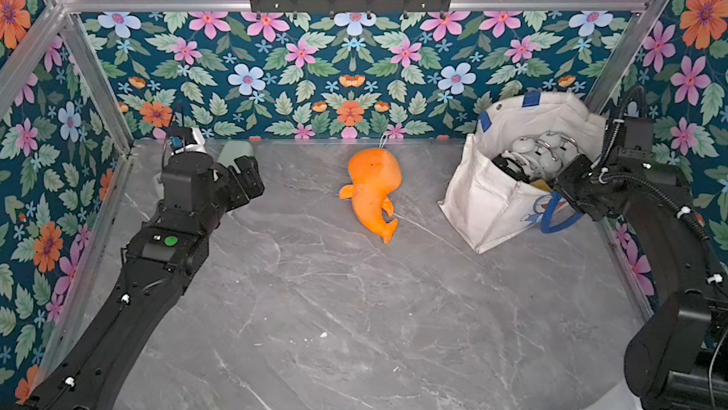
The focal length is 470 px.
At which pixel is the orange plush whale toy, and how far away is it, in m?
(375, 173), 1.054 m
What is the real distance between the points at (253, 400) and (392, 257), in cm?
40.0
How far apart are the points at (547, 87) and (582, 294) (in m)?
0.492
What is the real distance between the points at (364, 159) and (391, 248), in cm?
21.2
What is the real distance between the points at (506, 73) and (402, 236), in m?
0.464
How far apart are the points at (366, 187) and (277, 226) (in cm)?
22.2
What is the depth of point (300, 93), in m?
1.158
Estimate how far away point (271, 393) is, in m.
0.851
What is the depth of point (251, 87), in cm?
114.4
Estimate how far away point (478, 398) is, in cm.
84.0
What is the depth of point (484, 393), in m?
0.843
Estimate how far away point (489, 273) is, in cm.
99.3
